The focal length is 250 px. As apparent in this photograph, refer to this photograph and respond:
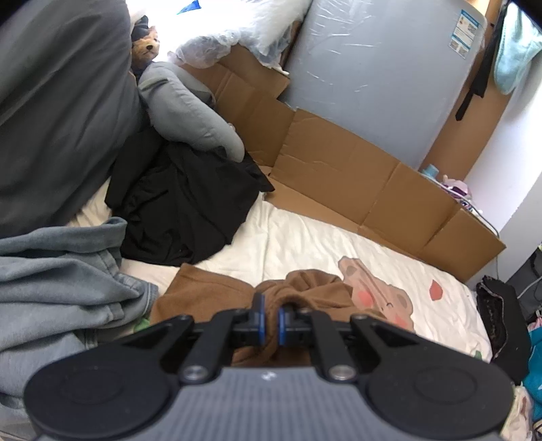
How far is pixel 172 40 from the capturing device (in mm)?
406

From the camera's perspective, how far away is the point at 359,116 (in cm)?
56.1

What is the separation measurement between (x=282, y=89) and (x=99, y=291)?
0.577 m

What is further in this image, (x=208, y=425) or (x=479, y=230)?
(x=479, y=230)

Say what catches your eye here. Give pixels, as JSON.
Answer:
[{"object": "grey-blue sweatshirt", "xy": [58, 288]}, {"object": "brown garment", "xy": [210, 292]}]

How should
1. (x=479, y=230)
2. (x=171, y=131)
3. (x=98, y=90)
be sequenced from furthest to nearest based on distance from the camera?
1. (x=479, y=230)
2. (x=171, y=131)
3. (x=98, y=90)

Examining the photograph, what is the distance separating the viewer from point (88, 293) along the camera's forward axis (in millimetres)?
202

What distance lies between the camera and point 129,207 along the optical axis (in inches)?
13.59

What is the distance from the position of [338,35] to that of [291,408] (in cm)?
69.4

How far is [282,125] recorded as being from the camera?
60.6cm

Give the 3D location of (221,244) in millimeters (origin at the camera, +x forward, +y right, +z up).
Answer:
(403, -81, -11)

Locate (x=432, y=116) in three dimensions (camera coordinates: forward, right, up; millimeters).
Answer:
(506, 436, 328)

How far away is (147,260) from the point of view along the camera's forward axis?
13.35 inches

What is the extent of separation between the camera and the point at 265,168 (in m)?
0.701

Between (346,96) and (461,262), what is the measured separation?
0.608 meters

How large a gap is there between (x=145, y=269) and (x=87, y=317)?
0.146 m

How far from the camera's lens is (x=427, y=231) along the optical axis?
64.0cm
